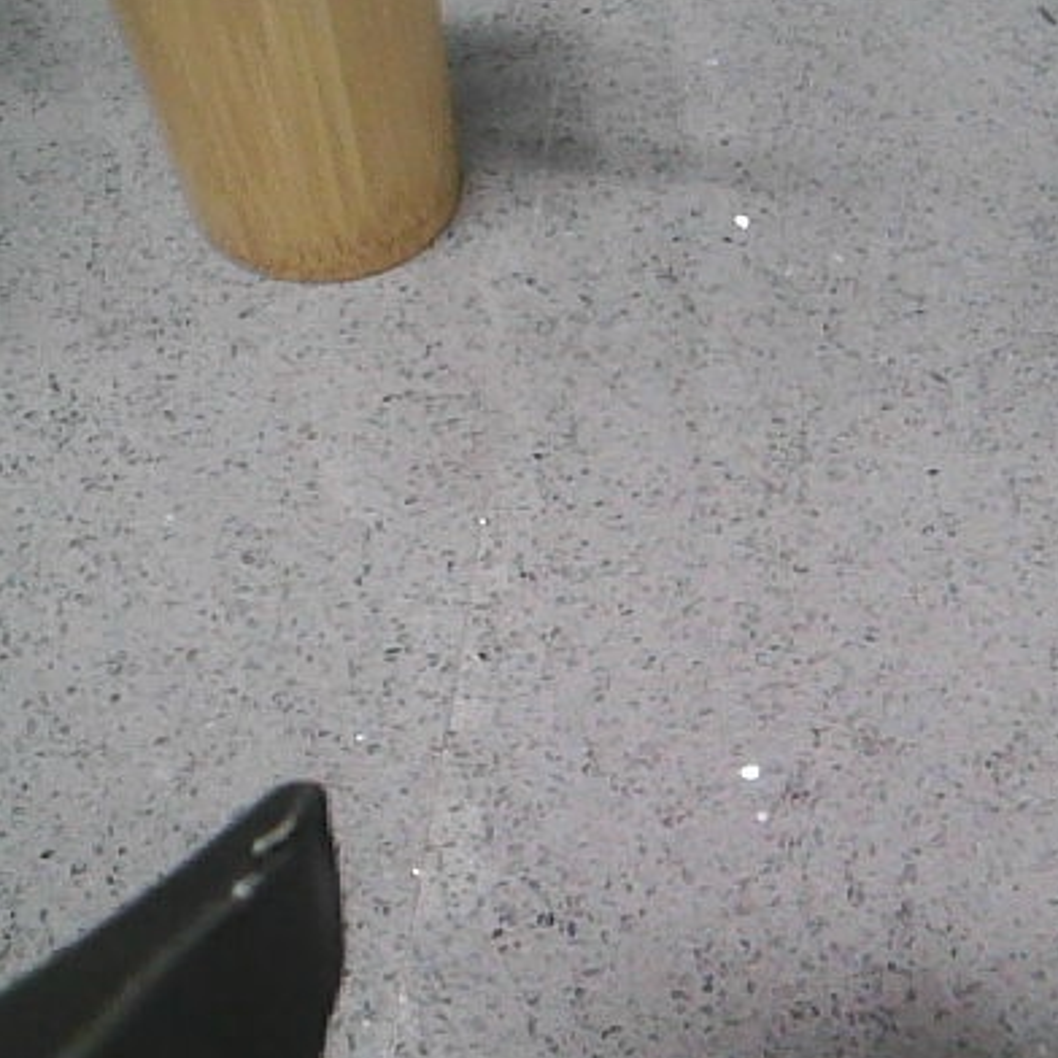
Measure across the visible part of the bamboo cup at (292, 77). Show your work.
True size ~ 7.2 cm
Edge pixels: (150, 93), (445, 60)
Size in pixels = sqrt((445 - 150)**2 + (93 - 60)**2) = 297 px
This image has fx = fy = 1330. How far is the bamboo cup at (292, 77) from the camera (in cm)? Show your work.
Distance = focal length * true size / size in pixels = 1330 * 7.2 / 297 = 32.2 cm
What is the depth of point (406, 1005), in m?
0.278
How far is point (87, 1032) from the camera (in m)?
0.076
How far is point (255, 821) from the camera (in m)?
0.104
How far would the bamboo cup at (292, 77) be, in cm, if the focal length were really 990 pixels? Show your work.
Distance = focal length * true size / size in pixels = 990 * 7.2 / 297 = 24.0 cm
